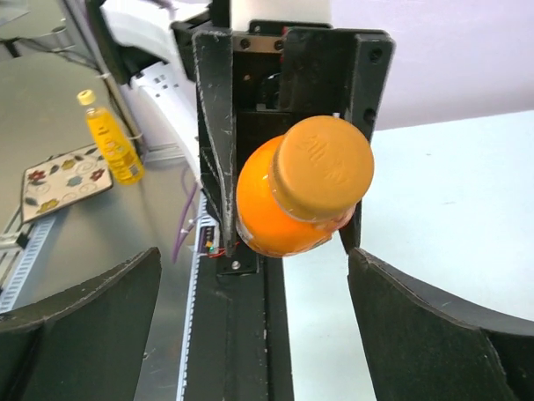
Operator: If the hand keeps moving straight where it points, how far until the fingertips are level with the cap at (321, 172)? Answer in a sentence.
Robot: Along the tool axis, the cap at (321, 172) sits beyond the tool tip by 1.4 centimeters.
Operator: Which direction, left or right, aligns the end effector with the cap at (321, 172)? Answer in a sentence.
Robot: In this image, the cap at (321, 172) sits on the gripper's right.
